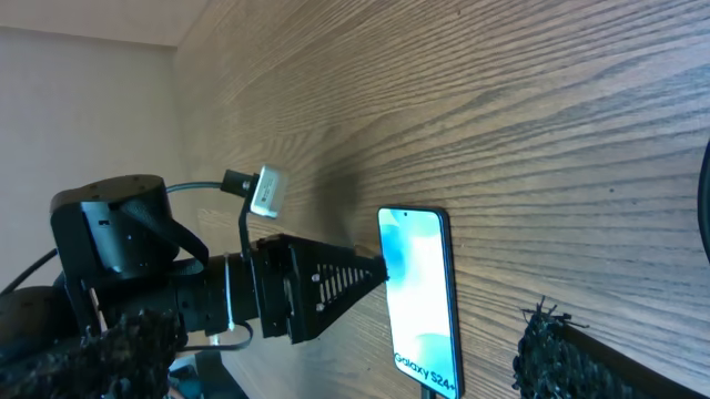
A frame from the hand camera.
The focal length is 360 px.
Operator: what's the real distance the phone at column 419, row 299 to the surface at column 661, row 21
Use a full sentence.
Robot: Going straight from the phone at column 419, row 299 to the surface at column 661, row 21 covers 23.1 cm.
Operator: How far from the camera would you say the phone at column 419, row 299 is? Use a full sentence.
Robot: Seen from the camera, the phone at column 419, row 299 lies at a depth of 30.0 cm.
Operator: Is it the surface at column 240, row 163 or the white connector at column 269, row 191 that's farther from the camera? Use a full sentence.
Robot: As for the surface at column 240, row 163 and the white connector at column 269, row 191, the farther away is the surface at column 240, row 163.
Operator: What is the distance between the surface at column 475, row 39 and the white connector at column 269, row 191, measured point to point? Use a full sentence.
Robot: The straight-line distance between the surface at column 475, row 39 and the white connector at column 269, row 191 is 18.4 cm.
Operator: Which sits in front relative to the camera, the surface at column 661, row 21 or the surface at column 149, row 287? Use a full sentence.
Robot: Depth-wise, of the surface at column 661, row 21 and the surface at column 149, row 287, the nearer is the surface at column 661, row 21.
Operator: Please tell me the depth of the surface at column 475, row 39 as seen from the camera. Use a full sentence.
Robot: The camera sees the surface at column 475, row 39 at a depth of 23.2 cm.
